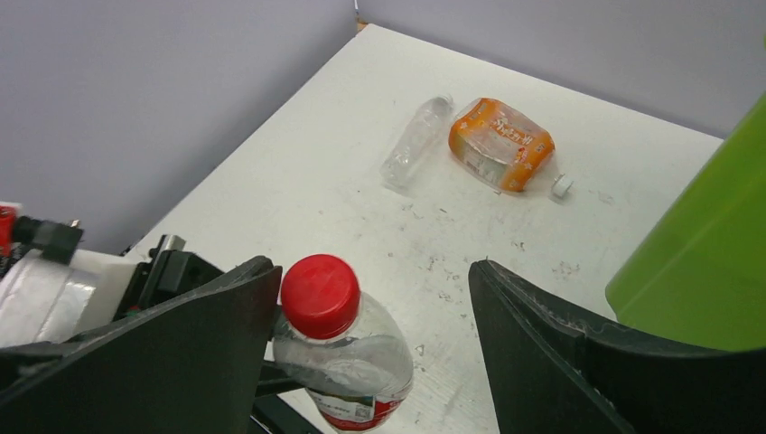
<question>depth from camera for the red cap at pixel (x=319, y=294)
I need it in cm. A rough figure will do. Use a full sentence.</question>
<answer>From the lens, the red cap at pixel (x=319, y=294) is about 15 centimetres away.</answer>
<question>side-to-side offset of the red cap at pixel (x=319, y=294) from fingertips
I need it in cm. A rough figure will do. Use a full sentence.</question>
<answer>The horizontal offset in the image from the tool tip to the red cap at pixel (x=319, y=294) is 2 centimetres left.</answer>
